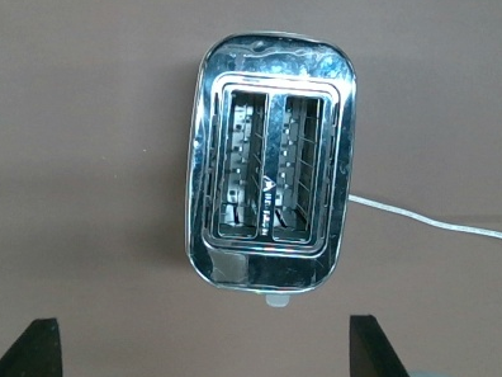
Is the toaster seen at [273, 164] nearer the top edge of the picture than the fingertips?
Yes.

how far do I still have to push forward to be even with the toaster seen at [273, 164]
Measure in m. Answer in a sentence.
Along where the gripper points, the separation between its tips and the toaster seen at [273, 164] is 0.300 meters.

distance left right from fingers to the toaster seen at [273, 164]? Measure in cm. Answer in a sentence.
The side offset from the fingertips to the toaster seen at [273, 164] works out to 4.7 centimeters right.

